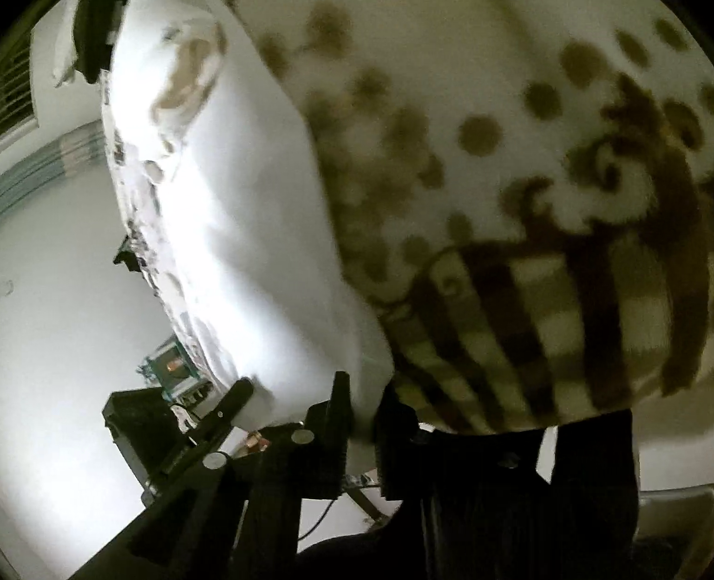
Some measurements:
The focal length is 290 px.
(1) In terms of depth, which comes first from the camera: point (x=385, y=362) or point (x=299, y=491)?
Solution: Point (x=299, y=491) is nearer.
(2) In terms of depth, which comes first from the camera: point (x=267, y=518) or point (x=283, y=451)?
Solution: Point (x=267, y=518) is nearer.
